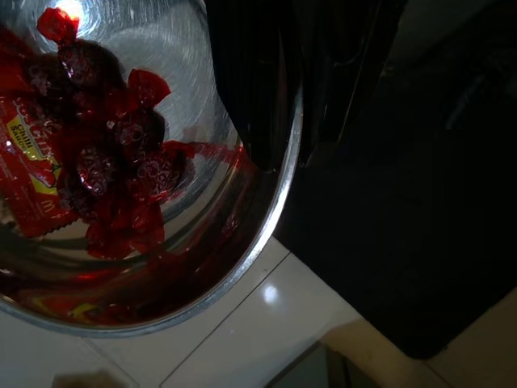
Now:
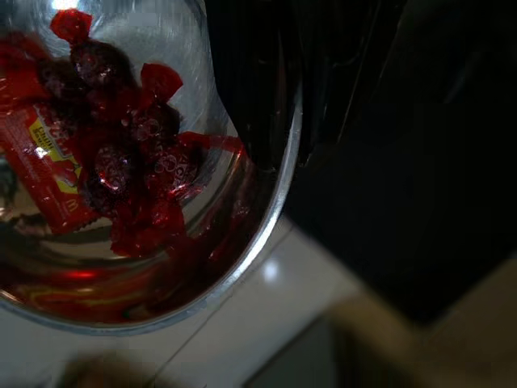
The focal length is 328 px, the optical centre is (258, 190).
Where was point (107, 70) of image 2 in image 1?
moved
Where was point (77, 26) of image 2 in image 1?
moved
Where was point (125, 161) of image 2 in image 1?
moved
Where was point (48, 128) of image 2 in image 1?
moved
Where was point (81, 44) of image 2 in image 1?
moved
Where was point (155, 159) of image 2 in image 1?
moved
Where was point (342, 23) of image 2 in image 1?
on the gripper
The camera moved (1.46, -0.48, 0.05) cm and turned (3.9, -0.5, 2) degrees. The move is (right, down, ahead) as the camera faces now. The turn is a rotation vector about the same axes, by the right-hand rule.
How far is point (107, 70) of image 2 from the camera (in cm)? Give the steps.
Same point in image 1: it moved, so can't triangulate
Estimated depth ≈ 13.6 cm
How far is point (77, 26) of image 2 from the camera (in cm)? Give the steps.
Same point in image 1: it moved, so can't triangulate
Estimated depth ≈ 13.9 cm
